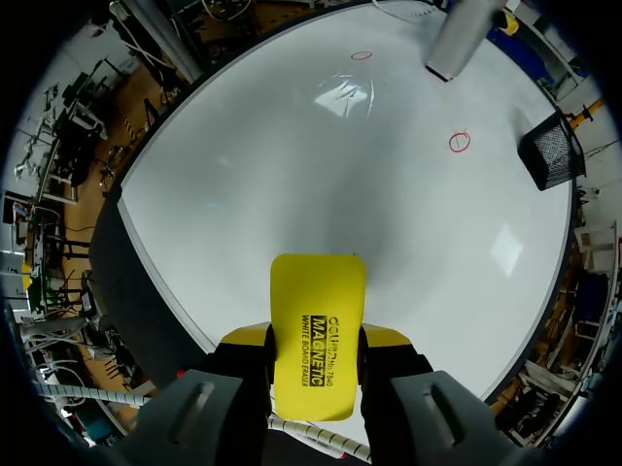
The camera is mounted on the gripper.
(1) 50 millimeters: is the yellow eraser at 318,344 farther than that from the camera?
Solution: yes
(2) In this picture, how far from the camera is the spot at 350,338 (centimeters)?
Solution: 9.0 centimeters
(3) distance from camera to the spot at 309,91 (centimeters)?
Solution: 18.5 centimeters
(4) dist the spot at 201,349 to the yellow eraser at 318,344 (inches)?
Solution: 6.4 inches
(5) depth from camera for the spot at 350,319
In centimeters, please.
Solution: 9.1 centimeters
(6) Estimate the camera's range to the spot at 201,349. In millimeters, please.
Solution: 171 millimeters
